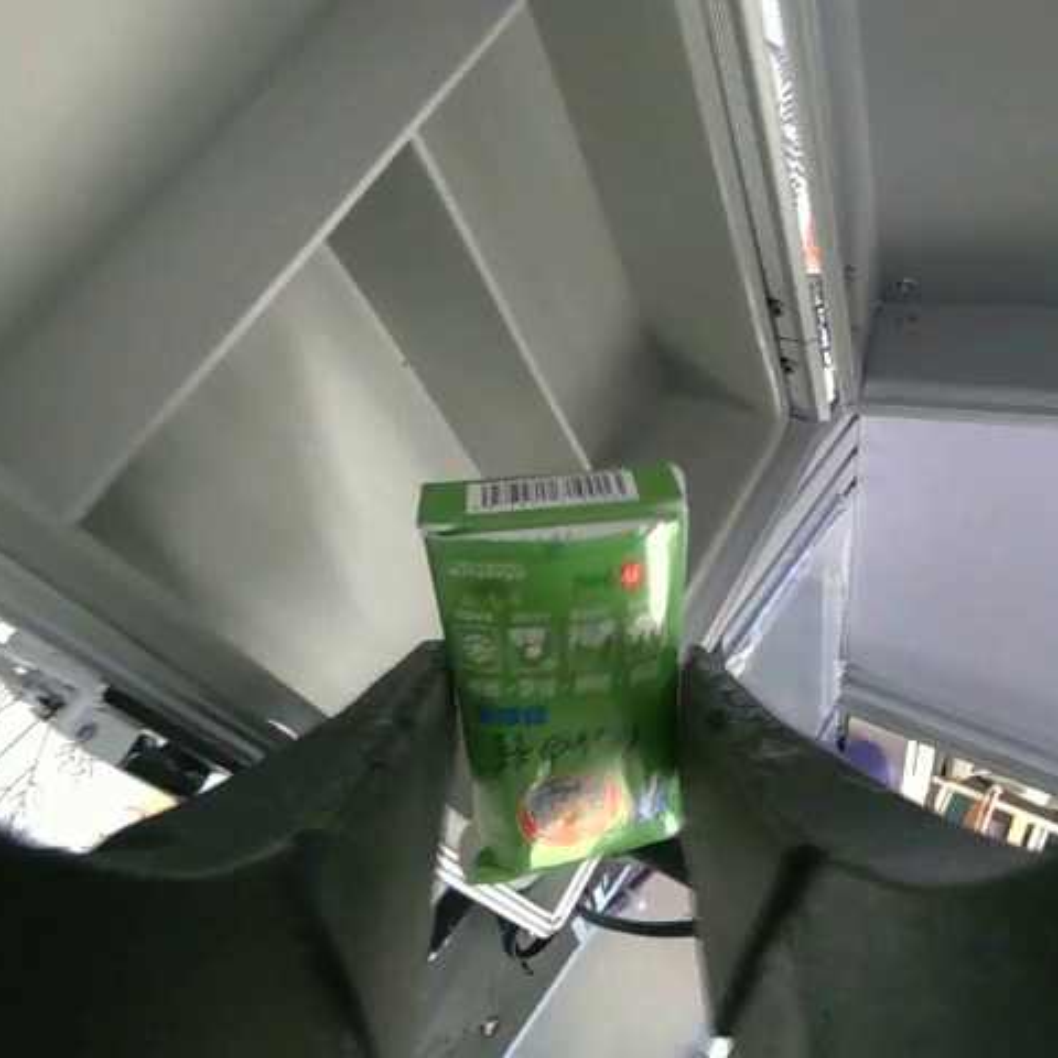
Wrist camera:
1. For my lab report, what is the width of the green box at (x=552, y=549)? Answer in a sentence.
A gripper closing on the green box at (x=552, y=549) needs an opening of about 3.0 cm.
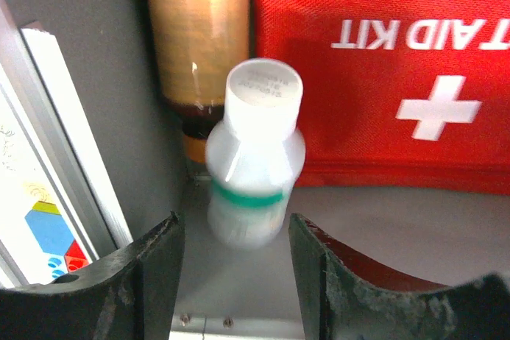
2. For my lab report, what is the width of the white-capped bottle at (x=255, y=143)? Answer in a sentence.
A gripper closing on the white-capped bottle at (x=255, y=143) needs an opening of about 4.2 cm.
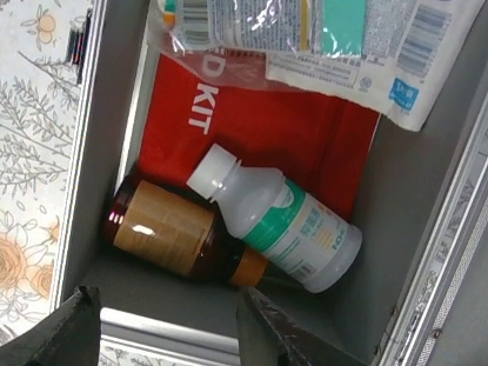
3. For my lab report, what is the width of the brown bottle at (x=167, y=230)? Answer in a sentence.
A gripper closing on the brown bottle at (x=167, y=230) needs an opening of about 4.2 cm.
